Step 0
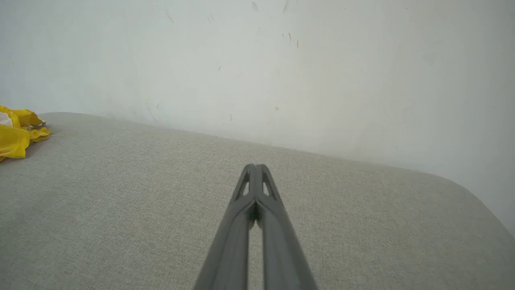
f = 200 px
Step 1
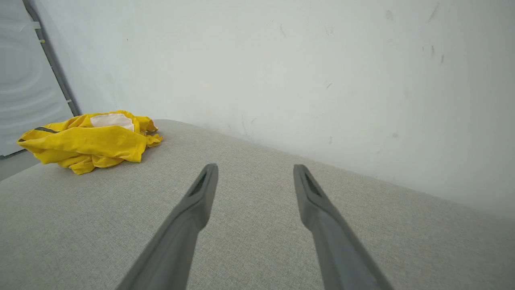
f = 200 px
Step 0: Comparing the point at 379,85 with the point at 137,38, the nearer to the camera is the point at 379,85.
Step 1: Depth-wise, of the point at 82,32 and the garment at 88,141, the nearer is the garment at 88,141.
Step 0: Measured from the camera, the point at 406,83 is 0.403 meters away.
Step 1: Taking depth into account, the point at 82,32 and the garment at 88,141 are 0.922 meters apart.
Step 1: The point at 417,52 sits 0.320 meters from the camera.
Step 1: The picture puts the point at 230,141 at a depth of 0.463 meters.
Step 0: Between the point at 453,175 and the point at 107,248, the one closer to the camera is the point at 107,248.
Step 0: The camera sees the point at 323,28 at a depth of 0.386 meters.
